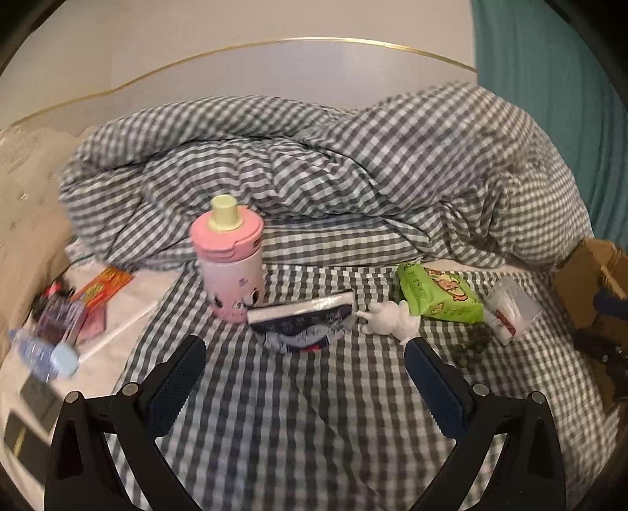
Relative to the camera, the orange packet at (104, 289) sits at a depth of 35.1 centimetres.
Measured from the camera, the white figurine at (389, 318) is 26.1 centimetres away.
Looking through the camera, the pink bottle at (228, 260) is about 24.4 centimetres away.
